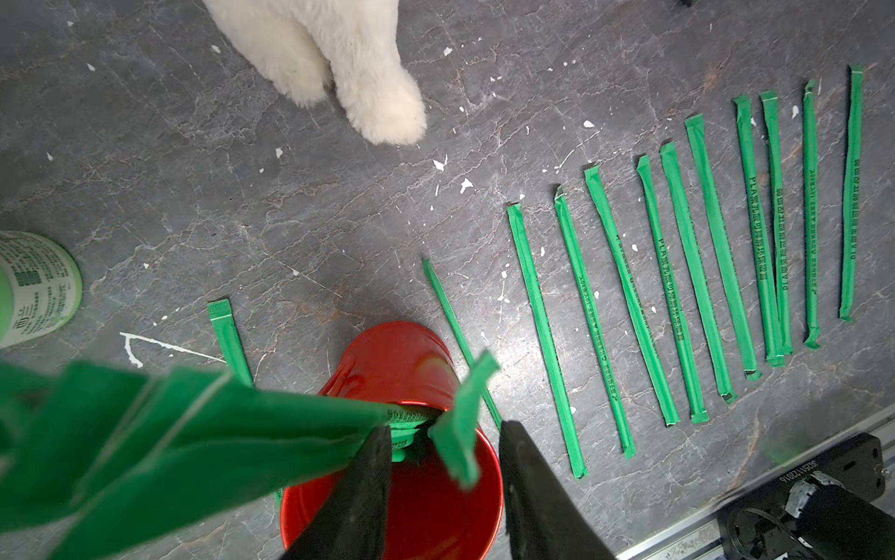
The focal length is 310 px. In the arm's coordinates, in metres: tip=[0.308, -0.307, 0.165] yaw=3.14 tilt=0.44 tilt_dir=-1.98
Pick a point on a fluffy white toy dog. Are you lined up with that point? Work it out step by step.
Fluffy white toy dog: at (296, 38)
Going straight down, the gripper lands at: (428, 381)
Offset right in the picture ≈ -0.065 m
Offset up in the picture ≈ 0.165 m
Picture right, in the arm's axes = (cos(yaw), sin(yaw)) = (cos(3.14), sin(3.14)) = (-1.000, 0.002)
Picture up, in the arm's axes = (-sin(yaw), cos(yaw)) = (-0.002, -1.000)
Move = offset right × picture right + offset up × picture up = -0.065 × (-1.000, 0.002) + 0.165 × (-0.002, -1.000) = (0.065, -0.165) m
New position = tip + move = (0.308, -0.307) + (0.065, -0.165) = (0.373, -0.472) m
Length of the move = √(0.065² + (-0.165)²) = 0.177 m
Lined up (within 0.02 m)? 0.177 ≥ 0.02, so no
